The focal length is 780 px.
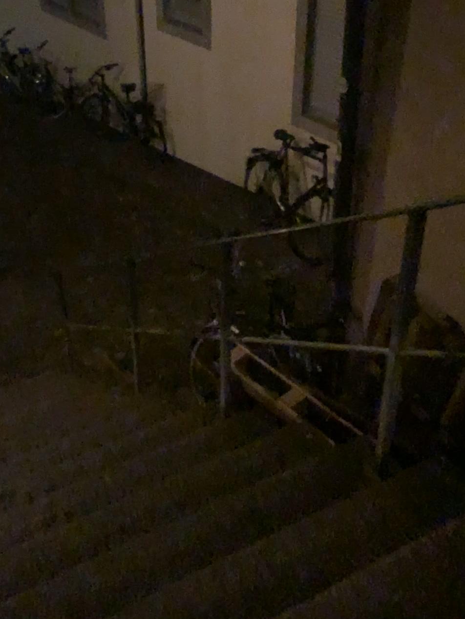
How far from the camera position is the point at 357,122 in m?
3.85

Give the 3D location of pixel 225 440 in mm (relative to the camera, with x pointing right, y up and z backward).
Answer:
(-27, -520, -3107)

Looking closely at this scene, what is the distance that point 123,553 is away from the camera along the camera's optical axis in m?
2.25

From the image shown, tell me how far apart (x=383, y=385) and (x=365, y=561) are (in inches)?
20.1

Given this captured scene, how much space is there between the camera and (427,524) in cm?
206

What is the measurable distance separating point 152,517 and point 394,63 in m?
2.44

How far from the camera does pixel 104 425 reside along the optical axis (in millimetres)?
3803

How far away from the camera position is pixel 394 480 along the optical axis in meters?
2.24

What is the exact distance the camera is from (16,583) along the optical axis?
7.67 feet

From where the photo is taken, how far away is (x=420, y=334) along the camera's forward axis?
4.09 m

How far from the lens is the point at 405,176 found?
3.92 meters

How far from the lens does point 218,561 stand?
204 cm

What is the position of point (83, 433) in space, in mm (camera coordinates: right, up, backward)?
(-724, -600, -3777)

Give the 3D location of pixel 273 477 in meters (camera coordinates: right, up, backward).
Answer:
(0.13, -0.54, -2.51)
